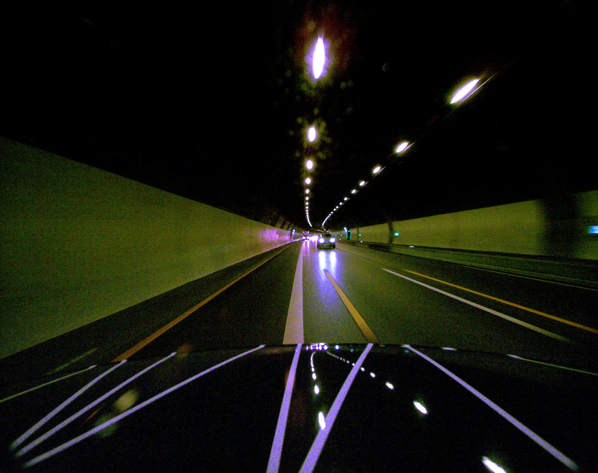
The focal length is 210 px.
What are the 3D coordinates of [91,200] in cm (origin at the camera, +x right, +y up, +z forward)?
(-415, 76, 418)

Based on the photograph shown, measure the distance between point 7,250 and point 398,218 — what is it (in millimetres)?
29636

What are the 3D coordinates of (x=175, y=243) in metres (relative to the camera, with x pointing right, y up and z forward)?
(-4.22, -0.14, 7.10)

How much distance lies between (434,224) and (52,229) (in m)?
23.8

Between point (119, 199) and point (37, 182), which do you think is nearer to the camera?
point (37, 182)

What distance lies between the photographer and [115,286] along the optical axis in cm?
471

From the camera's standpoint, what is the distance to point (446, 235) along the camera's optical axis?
721 inches

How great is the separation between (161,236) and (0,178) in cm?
359

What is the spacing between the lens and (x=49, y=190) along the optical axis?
11.4ft

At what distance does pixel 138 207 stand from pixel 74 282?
2159 mm

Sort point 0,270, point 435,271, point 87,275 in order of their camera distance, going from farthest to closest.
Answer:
point 435,271 → point 87,275 → point 0,270

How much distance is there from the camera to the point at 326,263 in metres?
12.1

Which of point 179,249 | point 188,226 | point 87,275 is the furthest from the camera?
point 188,226

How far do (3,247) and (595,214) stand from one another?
1797 centimetres

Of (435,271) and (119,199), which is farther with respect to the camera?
(435,271)

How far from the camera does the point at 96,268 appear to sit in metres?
4.35

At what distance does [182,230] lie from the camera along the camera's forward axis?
744cm

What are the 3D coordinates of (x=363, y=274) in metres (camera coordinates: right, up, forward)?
(2.57, -1.46, 8.57)

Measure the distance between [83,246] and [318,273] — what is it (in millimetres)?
7268

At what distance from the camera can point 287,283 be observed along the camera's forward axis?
7.55 m

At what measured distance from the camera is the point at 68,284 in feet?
12.5

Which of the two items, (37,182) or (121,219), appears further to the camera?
(121,219)

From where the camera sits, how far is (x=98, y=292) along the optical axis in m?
4.30
